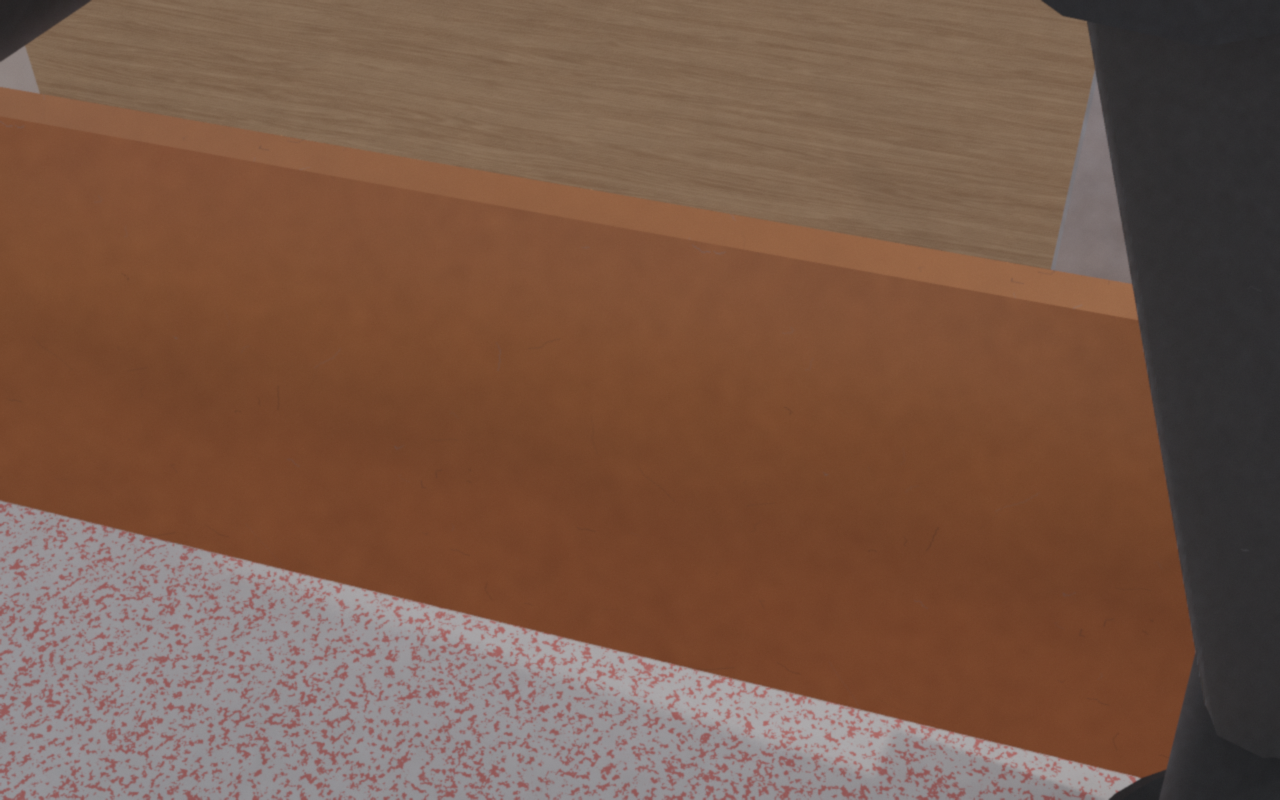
Estimate how far from the lens the spot at (1166, 788) is.
A) 0.987 m
B) 0.617 m
C) 0.385 m

C

Is the spot at (1125, 767) at less than 1 m from the camera?
A) No
B) Yes

B

Looking at this photo, what's the depth of the spot at (1134, 283)?
A) 0.492 m
B) 0.315 m
C) 0.202 m

B

